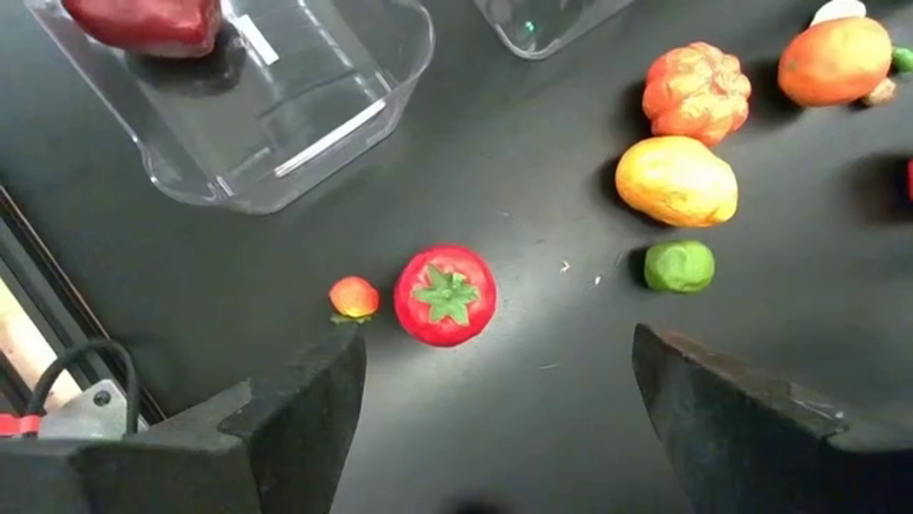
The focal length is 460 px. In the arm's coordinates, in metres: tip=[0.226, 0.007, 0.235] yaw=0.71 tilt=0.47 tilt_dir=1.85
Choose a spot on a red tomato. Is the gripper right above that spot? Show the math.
Red tomato: pixel (445, 297)
Spot straight below the gripper: (415, 314)
Error right in the image: about 0.018 m
Error up in the image: about 0.011 m
Image right, in the arm's axes = (cos(yaw), sin(yaw)) = (cos(0.71), sin(0.71)) = (0.758, 0.652)
Image up, in the arm's axes = (-sin(yaw), cos(yaw)) = (-0.652, 0.758)
Move = error right * image right + error up * image up = 0.018 * (0.758, 0.652) + 0.011 * (-0.652, 0.758) = (0.006, 0.020) m
Target = tip + move = (0.226, 0.007) + (0.006, 0.020) = (0.232, 0.027) m
Distance to move = sqrt(0.006^2 + 0.020^2) = 0.021 m
Lined up (within 0.02 m)? 0.021 >= 0.02, so no
